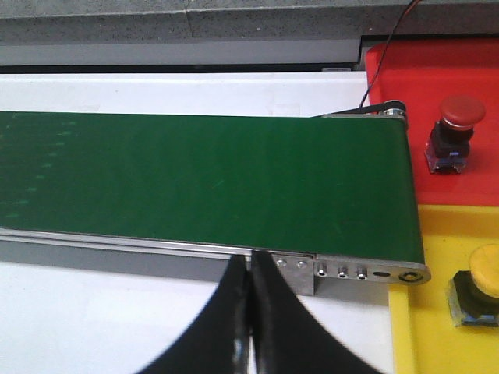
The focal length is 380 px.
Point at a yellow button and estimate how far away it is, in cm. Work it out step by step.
Position in the image: (484, 259)
Edge pixels: (484, 245), (484, 292)
Span in the image = 292 − 245 = 47 px
Real span ≈ 3.1 cm
Distance from the camera = focal length × real span / span in the image = 380 × 3.1 / 47 = 25.1 cm
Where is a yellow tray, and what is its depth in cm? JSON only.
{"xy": [430, 346], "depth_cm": 29.8}
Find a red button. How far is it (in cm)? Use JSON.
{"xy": [463, 111], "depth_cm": 34.9}
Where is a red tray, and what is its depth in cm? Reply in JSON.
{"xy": [423, 72], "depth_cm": 50.1}
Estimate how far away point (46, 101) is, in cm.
56.8
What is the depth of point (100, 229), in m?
0.321
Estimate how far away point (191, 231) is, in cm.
30.9
